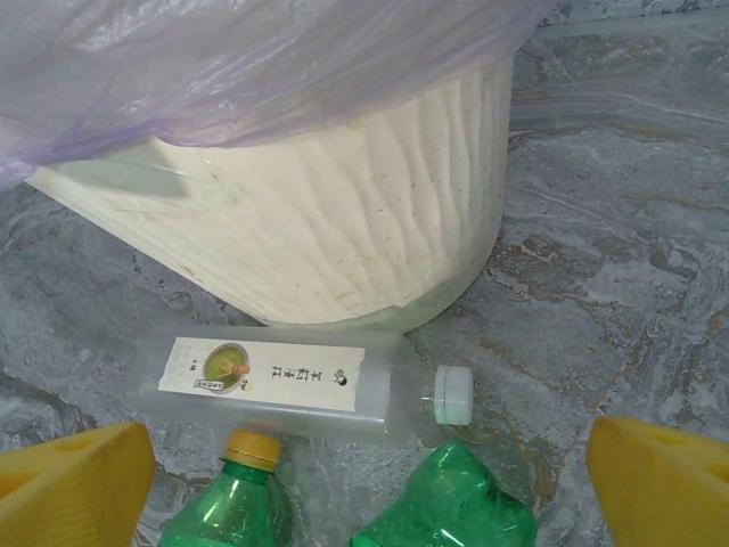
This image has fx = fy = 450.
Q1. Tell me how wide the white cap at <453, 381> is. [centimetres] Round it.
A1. 2

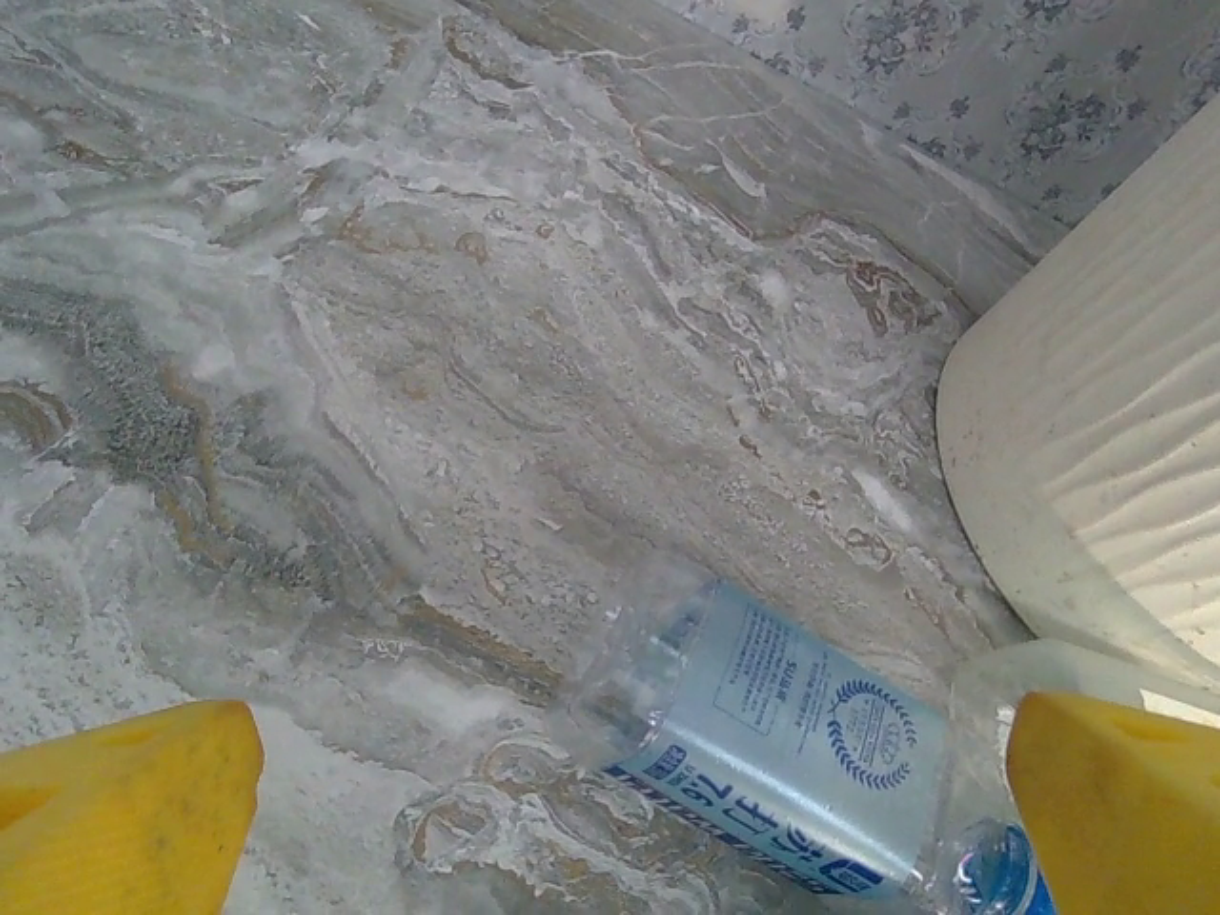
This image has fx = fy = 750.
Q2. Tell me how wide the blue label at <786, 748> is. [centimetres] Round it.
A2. 8

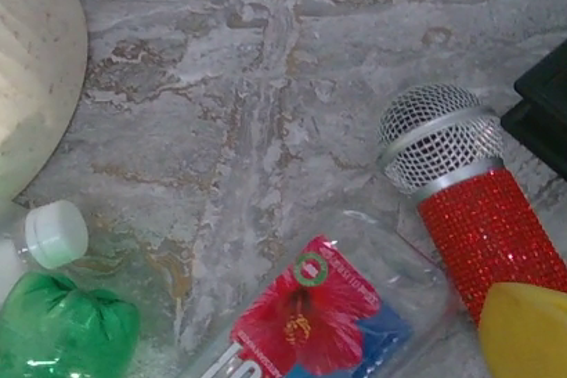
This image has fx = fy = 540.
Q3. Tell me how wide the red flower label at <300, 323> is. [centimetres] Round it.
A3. 5

